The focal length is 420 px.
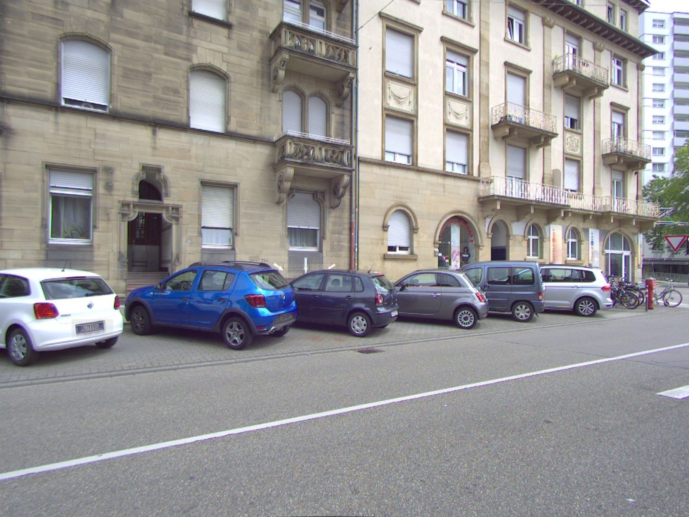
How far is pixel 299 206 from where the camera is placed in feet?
52.2

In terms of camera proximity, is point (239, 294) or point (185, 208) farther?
point (185, 208)

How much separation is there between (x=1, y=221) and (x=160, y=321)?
5.95 meters

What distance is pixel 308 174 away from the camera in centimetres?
1585

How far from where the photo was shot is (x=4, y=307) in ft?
21.5

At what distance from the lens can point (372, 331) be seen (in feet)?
33.3

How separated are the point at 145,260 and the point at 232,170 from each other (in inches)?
187

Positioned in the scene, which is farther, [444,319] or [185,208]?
[185,208]

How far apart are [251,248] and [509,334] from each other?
338 inches

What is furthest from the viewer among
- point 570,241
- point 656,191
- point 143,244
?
point 656,191

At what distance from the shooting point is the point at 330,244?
1631cm

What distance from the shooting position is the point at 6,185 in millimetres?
10954

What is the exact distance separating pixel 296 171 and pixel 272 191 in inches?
46.8

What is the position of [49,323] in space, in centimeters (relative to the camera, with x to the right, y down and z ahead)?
(-463, 97, 650)

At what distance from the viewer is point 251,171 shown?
14.6 metres

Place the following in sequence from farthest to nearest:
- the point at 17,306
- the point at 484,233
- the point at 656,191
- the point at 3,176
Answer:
the point at 656,191, the point at 484,233, the point at 3,176, the point at 17,306

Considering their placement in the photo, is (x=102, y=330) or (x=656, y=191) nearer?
(x=102, y=330)

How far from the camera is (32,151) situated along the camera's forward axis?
11.3m

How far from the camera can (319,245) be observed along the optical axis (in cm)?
1610

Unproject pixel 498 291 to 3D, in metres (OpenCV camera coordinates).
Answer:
(4.73, 0.96, 13.18)

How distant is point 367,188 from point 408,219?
2513 mm

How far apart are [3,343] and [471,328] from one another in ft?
32.4

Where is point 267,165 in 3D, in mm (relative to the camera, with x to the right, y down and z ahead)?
(-2739, -3161, 14895)
